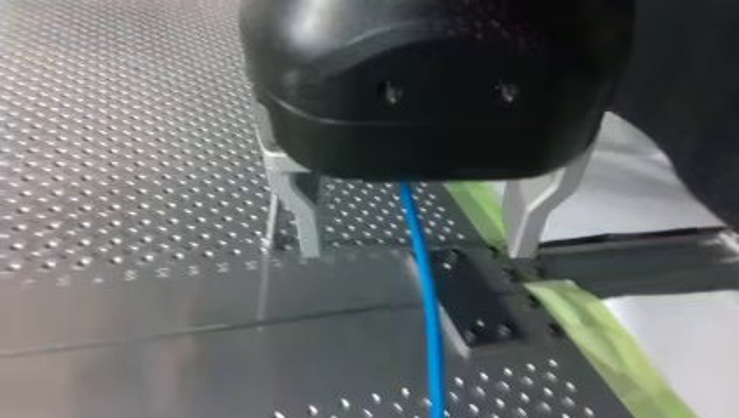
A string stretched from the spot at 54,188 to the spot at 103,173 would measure 3.9 centimeters.
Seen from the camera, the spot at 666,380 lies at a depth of 39.2 centimeters.
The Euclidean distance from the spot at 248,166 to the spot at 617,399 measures 35.7 centimeters.
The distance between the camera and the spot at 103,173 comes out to 43.6 centimeters.
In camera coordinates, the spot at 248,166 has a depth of 49.1 centimeters.
